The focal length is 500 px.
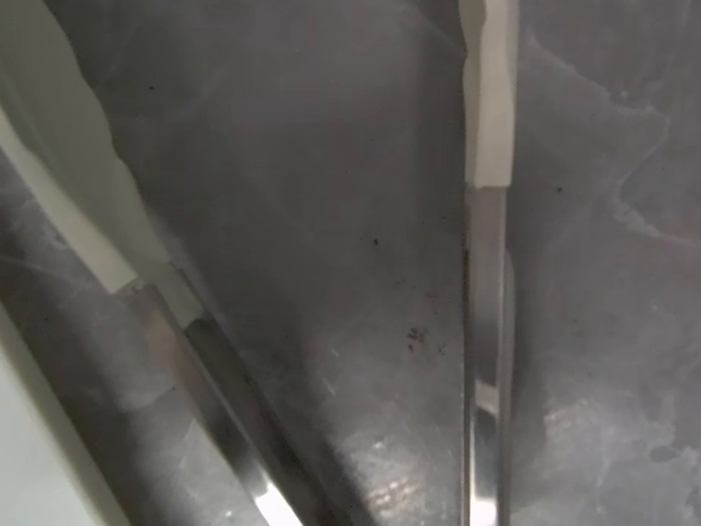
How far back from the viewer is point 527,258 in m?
0.116

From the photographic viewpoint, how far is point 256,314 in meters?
0.121

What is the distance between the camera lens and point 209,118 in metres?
0.116

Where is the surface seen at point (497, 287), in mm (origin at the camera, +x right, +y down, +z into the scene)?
(32, 5, 107)

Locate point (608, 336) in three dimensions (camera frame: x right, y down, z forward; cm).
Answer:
(6.3, 1.7, 11.7)

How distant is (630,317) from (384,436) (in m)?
0.065

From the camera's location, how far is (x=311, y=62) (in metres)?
0.113

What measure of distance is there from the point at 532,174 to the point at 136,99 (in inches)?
3.53

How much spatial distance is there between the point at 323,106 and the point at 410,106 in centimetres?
1.9

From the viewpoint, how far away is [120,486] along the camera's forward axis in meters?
0.127

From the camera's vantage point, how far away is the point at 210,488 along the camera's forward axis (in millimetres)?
126

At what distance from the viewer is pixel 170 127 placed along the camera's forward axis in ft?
0.383

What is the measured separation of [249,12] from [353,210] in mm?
45

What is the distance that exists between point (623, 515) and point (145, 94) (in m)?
0.150

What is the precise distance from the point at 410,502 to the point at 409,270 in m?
0.056

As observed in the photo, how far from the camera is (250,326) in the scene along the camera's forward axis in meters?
0.121

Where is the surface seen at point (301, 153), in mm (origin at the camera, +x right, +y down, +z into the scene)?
(-10, -23, 116)

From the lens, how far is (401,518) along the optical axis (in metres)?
0.125
